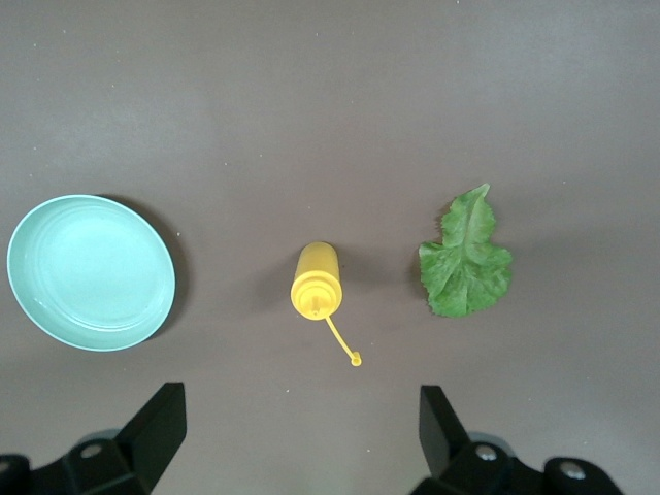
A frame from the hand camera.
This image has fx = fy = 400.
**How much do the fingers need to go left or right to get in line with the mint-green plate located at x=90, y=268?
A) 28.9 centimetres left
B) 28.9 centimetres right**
A

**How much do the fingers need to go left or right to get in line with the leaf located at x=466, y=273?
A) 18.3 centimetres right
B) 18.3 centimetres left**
A

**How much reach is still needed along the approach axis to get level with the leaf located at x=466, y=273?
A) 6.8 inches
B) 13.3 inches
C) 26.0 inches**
B

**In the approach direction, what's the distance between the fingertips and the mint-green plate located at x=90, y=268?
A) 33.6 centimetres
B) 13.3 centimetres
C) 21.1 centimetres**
A

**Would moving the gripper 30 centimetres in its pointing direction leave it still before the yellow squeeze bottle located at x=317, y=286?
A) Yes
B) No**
B

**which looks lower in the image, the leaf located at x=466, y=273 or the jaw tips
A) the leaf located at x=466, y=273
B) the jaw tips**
B

